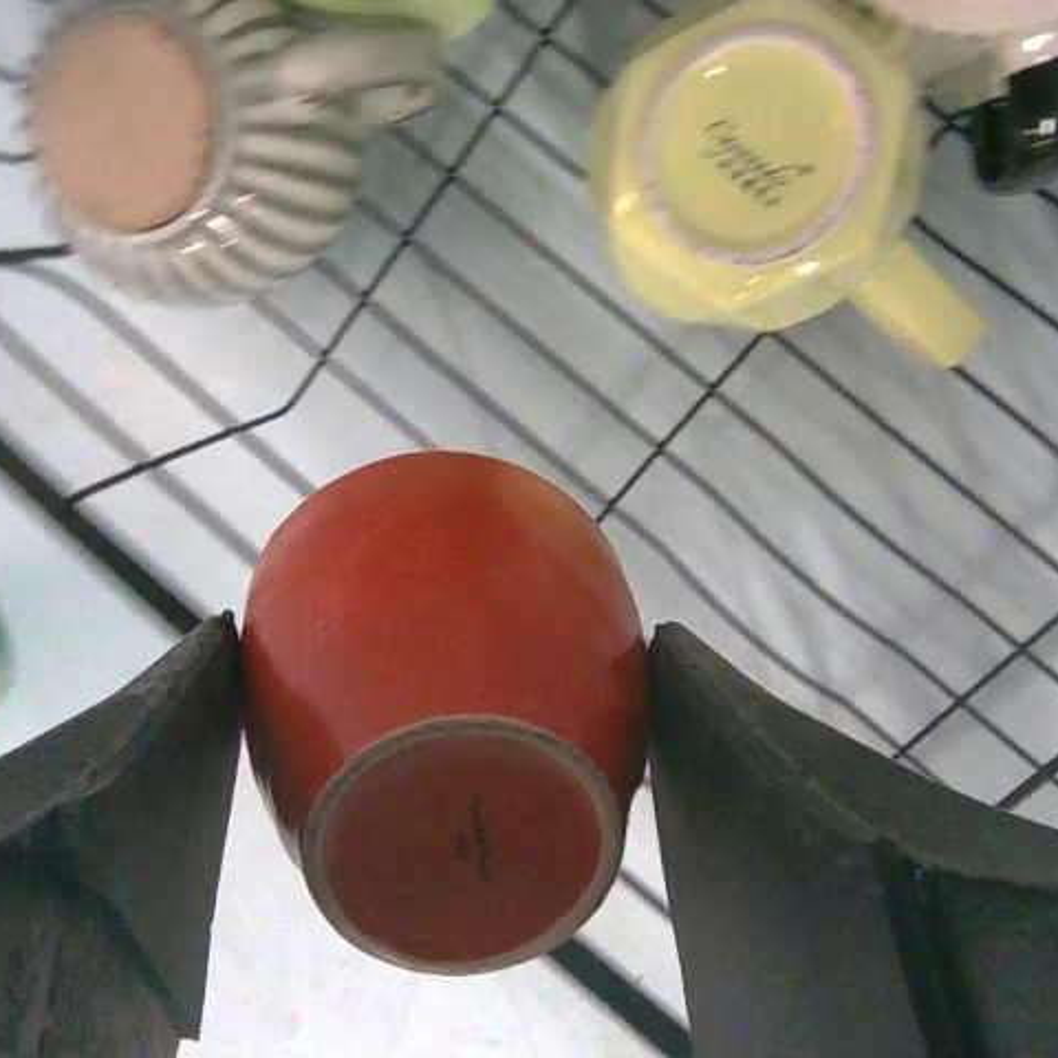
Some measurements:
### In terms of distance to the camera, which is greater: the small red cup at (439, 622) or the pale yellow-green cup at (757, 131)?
Farther: the pale yellow-green cup

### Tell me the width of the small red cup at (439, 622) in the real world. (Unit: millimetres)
Looks like 53 millimetres.

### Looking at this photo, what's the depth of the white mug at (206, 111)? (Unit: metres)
Estimated at 0.259 metres.

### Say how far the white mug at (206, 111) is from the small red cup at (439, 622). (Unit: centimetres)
20.1 centimetres

